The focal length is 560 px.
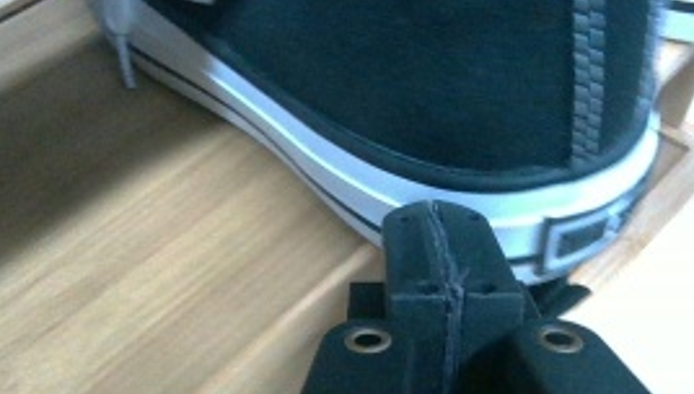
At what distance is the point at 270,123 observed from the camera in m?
0.15

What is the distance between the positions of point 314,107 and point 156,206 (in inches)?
2.13

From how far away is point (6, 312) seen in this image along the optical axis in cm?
14.6

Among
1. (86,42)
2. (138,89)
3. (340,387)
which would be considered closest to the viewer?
(340,387)

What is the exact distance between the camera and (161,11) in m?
0.16

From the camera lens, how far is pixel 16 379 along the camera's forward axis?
0.439ft

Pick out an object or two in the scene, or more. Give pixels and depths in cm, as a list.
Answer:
- shelf (34, 260): 15.5 cm

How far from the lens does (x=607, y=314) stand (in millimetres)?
306

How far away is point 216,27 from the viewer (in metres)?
0.15

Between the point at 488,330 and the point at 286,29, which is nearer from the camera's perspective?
the point at 488,330

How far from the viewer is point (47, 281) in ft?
0.49

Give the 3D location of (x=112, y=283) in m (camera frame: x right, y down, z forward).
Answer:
(-0.060, 0.022, 0.146)

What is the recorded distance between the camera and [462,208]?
9.9 centimetres

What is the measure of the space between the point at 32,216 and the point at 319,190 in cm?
8.5

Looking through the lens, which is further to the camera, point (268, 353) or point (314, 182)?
point (314, 182)

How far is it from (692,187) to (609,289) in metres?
0.09

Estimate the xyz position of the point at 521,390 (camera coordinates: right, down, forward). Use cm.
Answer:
(2.2, 2.4, 6.8)

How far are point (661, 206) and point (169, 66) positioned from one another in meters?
0.30
